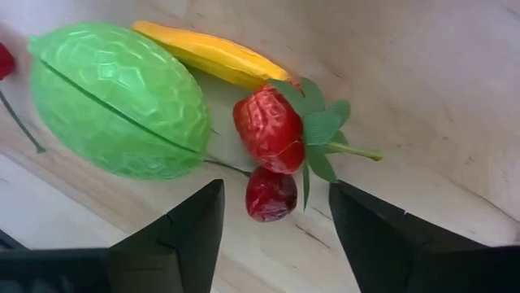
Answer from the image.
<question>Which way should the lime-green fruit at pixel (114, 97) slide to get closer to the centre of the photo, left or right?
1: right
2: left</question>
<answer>1</answer>
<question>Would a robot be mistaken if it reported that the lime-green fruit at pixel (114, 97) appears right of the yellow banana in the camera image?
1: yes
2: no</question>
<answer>1</answer>
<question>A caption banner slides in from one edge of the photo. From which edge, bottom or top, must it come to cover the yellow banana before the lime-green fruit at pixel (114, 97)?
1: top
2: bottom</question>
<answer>1</answer>
